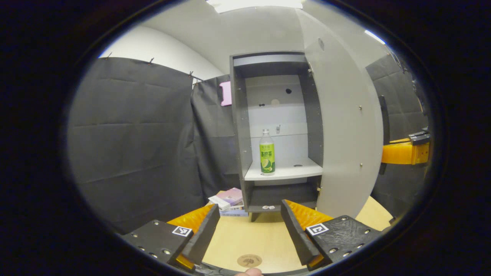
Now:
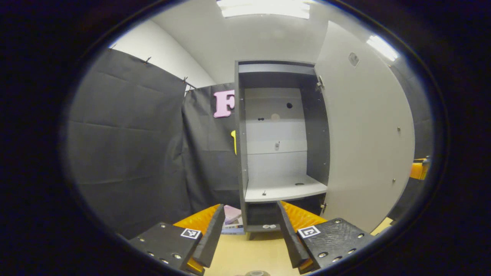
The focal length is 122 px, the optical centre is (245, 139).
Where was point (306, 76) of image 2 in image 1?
[299, 64]
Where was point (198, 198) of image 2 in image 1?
[209, 182]
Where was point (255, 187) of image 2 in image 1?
[256, 167]
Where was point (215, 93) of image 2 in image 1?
[220, 84]
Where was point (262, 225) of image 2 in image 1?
[262, 206]
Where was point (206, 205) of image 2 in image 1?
[217, 189]
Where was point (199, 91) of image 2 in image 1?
[205, 83]
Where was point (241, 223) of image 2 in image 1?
[243, 204]
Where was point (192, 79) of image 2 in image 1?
[199, 72]
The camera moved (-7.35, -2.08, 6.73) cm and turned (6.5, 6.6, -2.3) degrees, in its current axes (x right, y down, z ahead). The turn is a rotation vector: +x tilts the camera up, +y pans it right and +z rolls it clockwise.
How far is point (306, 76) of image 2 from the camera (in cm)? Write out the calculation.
In image 1: (299, 64)
Lens distortion: too large to triangulate
Depth ~ 49.9 cm
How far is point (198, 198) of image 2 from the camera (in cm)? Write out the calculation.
In image 1: (209, 182)
Lens distortion: too large to triangulate
Depth ~ 105.1 cm
